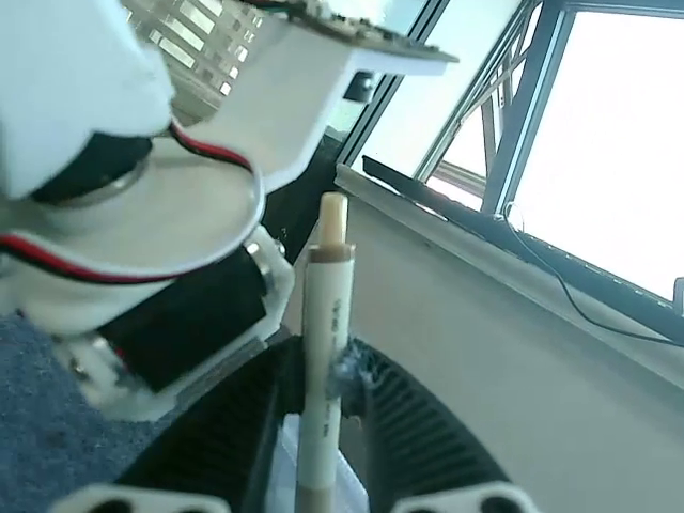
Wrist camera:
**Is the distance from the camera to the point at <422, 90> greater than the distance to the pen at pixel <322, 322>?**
yes

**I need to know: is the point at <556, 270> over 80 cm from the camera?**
no

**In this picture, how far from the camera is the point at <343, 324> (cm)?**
12 cm

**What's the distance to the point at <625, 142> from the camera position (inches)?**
32 in

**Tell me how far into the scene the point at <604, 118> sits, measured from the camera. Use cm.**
83 cm

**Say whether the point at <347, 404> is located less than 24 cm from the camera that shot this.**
yes

